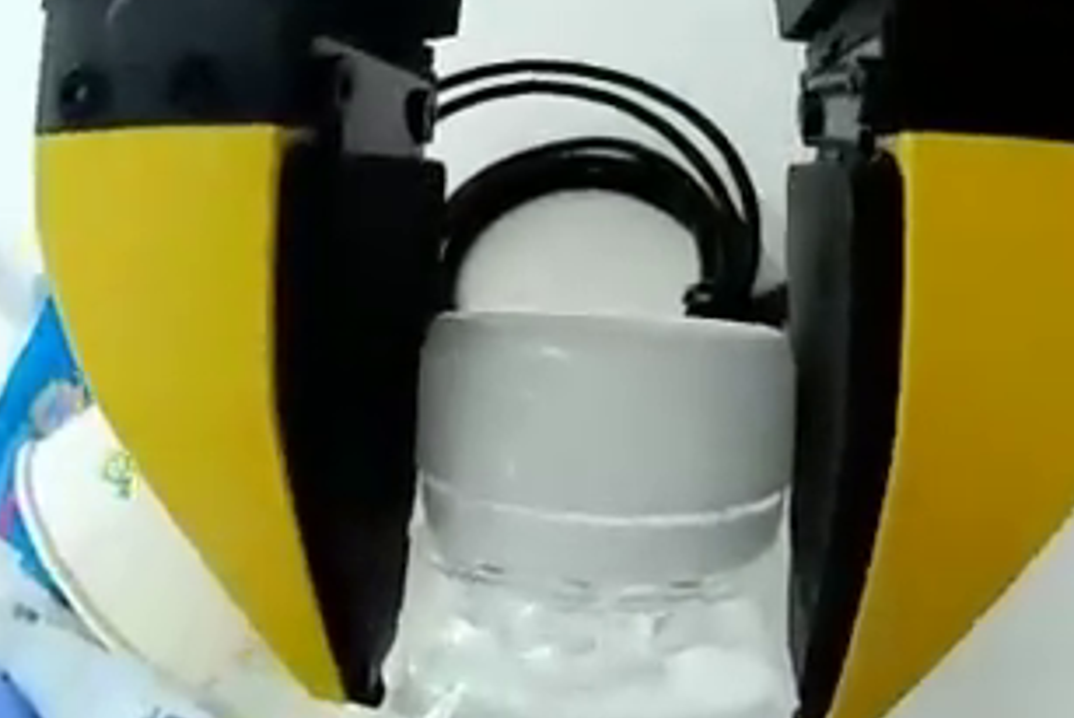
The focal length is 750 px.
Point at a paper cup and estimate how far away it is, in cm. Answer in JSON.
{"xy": [120, 555], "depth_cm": 12.2}
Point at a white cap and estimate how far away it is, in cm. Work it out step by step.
Position in the image: (592, 446)
Edges: (600, 580), (610, 318)
Span in the image = sqrt((610 - 600)^2 + (580 - 318)^2) = 262 px
Actual span: about 2.3 cm
Depth = focal length * actual span / span in the image = 750 * 2.3 / 262 = 6.6 cm
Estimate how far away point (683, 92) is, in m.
0.243
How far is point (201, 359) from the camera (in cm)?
4.6
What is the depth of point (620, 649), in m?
0.069
